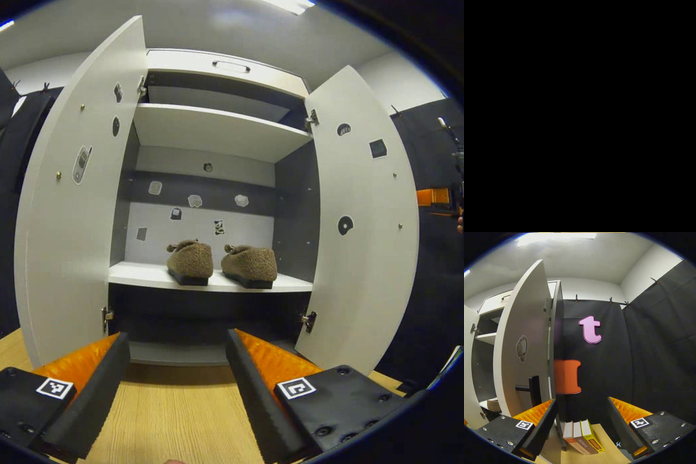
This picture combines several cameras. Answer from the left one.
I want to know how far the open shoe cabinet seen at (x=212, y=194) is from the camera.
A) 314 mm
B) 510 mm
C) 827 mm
C)
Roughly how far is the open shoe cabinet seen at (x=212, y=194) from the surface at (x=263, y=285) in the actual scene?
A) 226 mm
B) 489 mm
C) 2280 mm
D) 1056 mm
B)
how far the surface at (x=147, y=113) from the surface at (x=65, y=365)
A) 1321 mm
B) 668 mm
B)
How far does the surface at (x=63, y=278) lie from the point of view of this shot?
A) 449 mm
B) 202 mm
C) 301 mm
B)
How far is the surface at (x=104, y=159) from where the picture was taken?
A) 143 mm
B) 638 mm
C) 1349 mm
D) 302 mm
D)
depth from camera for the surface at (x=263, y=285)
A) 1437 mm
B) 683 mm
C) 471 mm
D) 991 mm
C)
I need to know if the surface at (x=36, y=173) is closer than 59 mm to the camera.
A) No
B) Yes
A)
